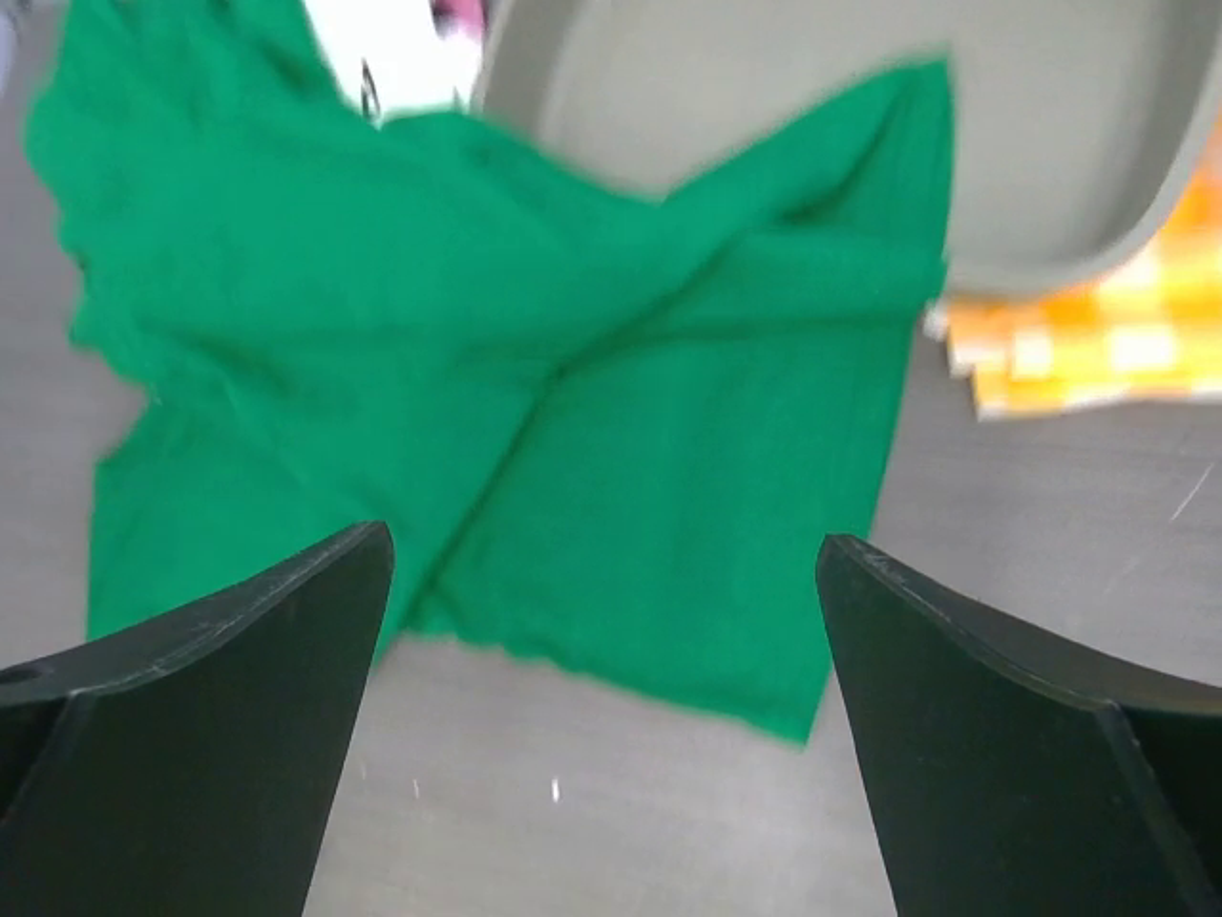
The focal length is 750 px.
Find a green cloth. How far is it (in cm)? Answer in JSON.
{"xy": [608, 405], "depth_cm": 41.0}
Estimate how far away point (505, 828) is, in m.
0.386
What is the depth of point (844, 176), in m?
0.389
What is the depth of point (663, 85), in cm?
43.9
